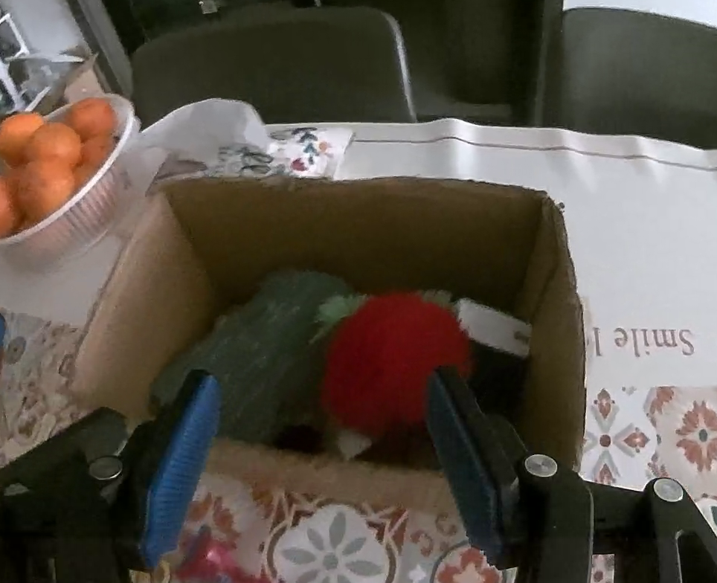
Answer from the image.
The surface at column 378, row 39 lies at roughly 45.1 centimeters from the camera.
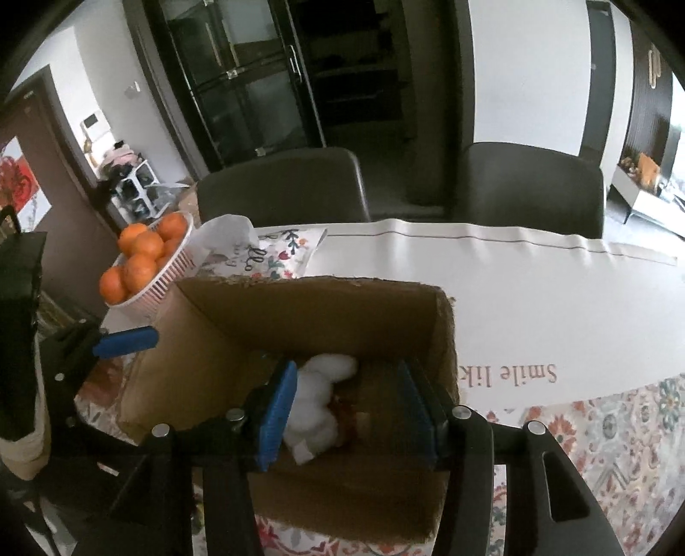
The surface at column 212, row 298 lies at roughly 22.0 centimeters from the camera.
